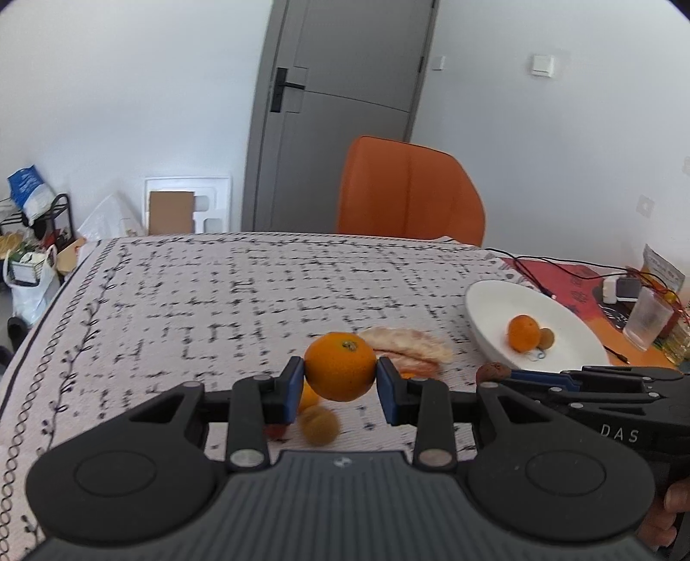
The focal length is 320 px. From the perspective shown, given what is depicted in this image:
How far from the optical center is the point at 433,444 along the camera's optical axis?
0.213 feet

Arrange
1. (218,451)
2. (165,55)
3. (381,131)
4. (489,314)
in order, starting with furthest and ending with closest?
(381,131) → (165,55) → (489,314) → (218,451)

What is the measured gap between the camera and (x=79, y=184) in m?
1.188

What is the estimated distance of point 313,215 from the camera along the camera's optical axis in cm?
175.2

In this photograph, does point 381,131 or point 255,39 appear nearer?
point 255,39

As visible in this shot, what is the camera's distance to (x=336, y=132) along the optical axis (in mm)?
1545

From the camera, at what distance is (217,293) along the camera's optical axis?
12.72 inches

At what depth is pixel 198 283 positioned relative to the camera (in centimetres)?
33.1

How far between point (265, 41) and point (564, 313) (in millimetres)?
1606

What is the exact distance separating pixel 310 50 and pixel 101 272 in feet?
4.934

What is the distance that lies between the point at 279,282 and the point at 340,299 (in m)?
0.073

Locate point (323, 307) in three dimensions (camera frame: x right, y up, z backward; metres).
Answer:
(-0.020, -0.020, -0.335)

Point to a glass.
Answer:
(646, 317)

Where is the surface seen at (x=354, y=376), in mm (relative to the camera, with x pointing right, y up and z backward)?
(5, -38, -134)

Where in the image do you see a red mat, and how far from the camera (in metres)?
(560, 275), 0.621 metres

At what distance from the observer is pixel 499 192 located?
112.9 centimetres

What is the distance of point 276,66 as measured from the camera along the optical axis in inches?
49.73

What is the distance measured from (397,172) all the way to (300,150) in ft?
3.023

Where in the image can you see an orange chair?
(410,194)

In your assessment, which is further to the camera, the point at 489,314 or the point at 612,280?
the point at 612,280
